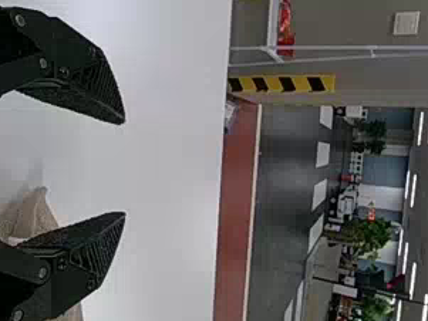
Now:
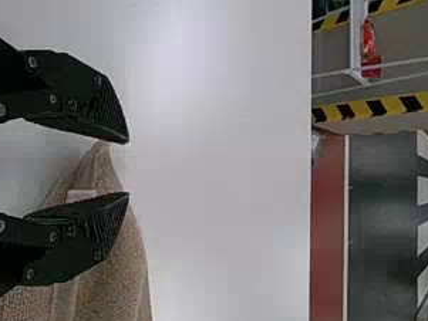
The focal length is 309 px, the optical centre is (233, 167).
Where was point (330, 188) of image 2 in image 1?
[242, 153]
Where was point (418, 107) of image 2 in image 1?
[321, 88]
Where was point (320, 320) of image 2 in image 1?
[227, 271]
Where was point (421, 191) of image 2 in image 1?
[320, 154]
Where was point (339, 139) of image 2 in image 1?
[252, 108]
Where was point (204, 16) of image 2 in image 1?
[129, 41]
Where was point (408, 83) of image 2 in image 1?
[315, 65]
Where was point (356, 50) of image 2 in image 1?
[273, 30]
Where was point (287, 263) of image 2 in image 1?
[198, 248]
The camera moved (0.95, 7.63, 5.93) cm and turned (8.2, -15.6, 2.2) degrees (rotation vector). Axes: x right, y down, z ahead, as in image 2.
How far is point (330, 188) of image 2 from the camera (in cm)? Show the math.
Match in image 1: (242, 153)
Lens distortion: small
Corrected for the turn = (242, 153) rotated by (-8.2, 15.6, -2.2) degrees = (330, 196)
Shift in y = 196 - 188 = 8 px, too small to triangulate
Estimated depth ~ 267.4 cm
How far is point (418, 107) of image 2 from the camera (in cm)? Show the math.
Match in image 1: (321, 88)
Lens distortion: small
Corrected for the turn = (321, 88) rotated by (-8.2, 15.6, -2.2) degrees = (415, 122)
Shift in y = 122 - 107 = 15 px
Pixels from centre = 122 - 167 = -45 px
Depth = (focal length * move down - pixels from centre * move ahead) / shift = (309 * 7.63 - (-45) * 5.93) / 15 = (2357.67 - (-266.85)) / 15 = 2624.52 / 15 = 175.0 cm
